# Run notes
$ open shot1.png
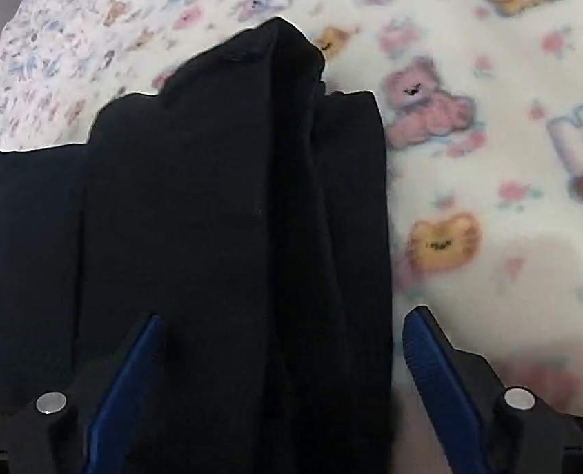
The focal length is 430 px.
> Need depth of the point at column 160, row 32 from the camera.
29 centimetres
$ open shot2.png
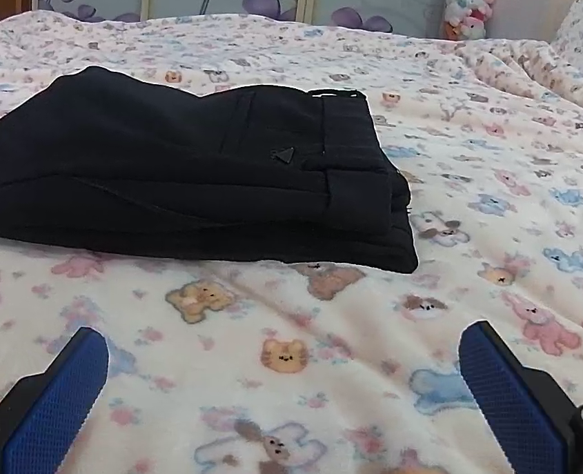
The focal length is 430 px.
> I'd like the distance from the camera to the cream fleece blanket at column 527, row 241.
28 centimetres
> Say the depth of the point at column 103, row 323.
18 centimetres
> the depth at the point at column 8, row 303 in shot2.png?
18 centimetres
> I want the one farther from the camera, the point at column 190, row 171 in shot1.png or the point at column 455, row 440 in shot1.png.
The point at column 190, row 171 in shot1.png
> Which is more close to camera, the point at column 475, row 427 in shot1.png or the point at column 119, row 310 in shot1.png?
The point at column 475, row 427 in shot1.png
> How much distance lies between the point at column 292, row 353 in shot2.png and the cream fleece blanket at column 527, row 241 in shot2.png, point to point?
20 centimetres
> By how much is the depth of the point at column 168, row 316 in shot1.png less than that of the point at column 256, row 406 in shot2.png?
3 centimetres
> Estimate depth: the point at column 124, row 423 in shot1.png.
8 centimetres
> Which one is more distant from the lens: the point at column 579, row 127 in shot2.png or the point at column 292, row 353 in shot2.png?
The point at column 579, row 127 in shot2.png
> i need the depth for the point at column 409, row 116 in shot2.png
51 centimetres
